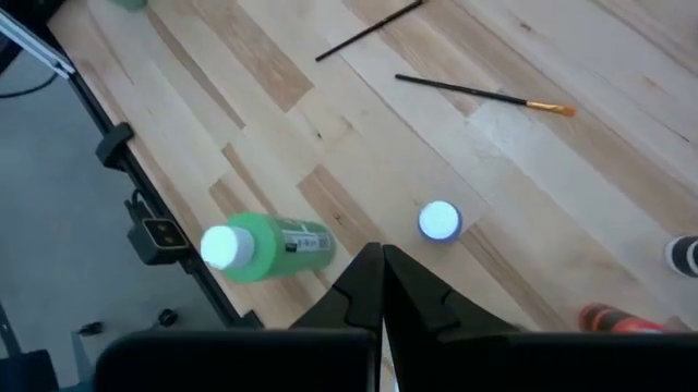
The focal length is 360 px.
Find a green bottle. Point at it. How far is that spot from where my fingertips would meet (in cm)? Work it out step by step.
Where the fingertips would meet: at (384, 258), depth ≈ 10.9 cm
Green bottle: at (265, 246), depth ≈ 24.1 cm
Forward = object depth - fingertip depth = 24.1 - 10.9 = 13.2 cm
Right of the fingertips ≈ -6.8 cm
Down from the fingertips ≈ 1.4 cm
Distance = √(forward² + right² + down²) = √(13.2² + (-6.8)² + 1.4²) = 14.9 cm
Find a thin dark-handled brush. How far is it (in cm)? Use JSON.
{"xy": [565, 110], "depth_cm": 32.5}
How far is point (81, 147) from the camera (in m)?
1.62
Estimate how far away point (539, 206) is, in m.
0.32
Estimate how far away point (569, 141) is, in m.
0.32
